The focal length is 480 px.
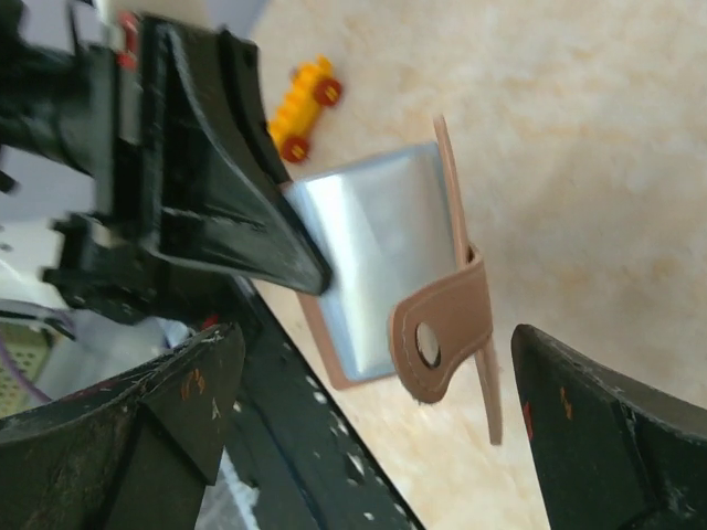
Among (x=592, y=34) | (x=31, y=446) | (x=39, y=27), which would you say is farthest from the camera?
(x=39, y=27)

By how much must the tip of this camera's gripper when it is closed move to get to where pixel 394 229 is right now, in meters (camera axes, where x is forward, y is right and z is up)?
(0.048, 0.011, 0.036)

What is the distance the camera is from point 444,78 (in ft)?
1.26

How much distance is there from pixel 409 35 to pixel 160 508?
426 millimetres

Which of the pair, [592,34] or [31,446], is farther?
[592,34]

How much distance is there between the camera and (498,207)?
319 millimetres

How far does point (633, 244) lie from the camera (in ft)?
0.83

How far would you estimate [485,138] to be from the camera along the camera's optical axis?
34.1 centimetres

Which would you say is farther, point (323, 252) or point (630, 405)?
point (323, 252)

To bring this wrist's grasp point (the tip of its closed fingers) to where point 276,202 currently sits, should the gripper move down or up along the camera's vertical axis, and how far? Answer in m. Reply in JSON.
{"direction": "up", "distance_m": 0.048}

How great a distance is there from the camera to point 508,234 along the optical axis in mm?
308

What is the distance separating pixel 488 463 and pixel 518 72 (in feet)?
0.87

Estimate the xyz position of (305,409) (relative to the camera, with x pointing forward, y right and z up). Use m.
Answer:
(0.387, -0.038, -0.116)

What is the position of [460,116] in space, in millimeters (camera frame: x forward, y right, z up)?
(362, 82, 114)

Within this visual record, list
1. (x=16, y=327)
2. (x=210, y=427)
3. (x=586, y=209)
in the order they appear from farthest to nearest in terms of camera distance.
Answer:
(x=16, y=327), (x=586, y=209), (x=210, y=427)

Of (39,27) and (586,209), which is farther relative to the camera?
(39,27)

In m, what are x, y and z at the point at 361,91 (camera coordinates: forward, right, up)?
(0.450, 0.009, 0.164)

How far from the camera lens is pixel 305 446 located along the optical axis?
376mm

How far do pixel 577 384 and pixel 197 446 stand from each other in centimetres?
8.7

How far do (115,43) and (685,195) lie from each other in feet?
0.92

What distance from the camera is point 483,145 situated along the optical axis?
34.0 centimetres

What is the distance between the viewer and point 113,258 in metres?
0.41

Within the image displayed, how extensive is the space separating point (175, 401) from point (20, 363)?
0.83m

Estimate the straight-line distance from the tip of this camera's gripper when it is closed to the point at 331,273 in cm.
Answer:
6.6

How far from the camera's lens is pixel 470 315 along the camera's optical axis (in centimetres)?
15.9

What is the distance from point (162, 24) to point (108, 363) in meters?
0.57

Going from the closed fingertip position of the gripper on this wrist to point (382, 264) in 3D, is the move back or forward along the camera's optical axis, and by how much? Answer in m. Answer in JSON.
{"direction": "forward", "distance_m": 0.052}
